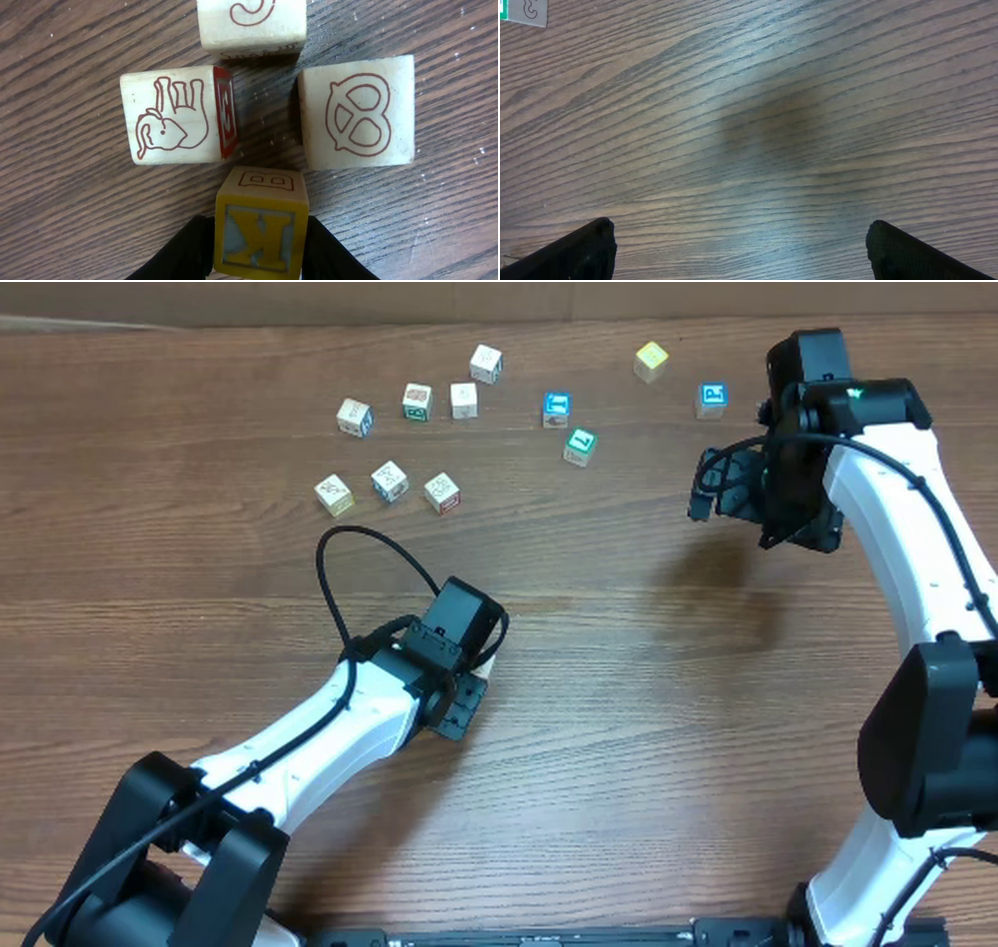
1. lateral offset of the pretzel cube @ (358, 113) from the gripper fingers?
Looks like 3.1 cm to the right.
2. Determine the lateral and vertical displacement of the end effector required to align it with the elephant cube @ (175, 116) in the tool frame.
Correction is 2.2 cm to the left and 4.5 cm up.
3. How far must the end effector travel sideways and vertically to aim directly at the red-letter cube @ (249, 23)?
0.1 cm to the right and 7.1 cm up, roughly.
4. How far up or down in the gripper frame must the TCP shift to be aligned with the pretzel cube @ (358, 113)?
Moving 4.8 cm up aligns it.
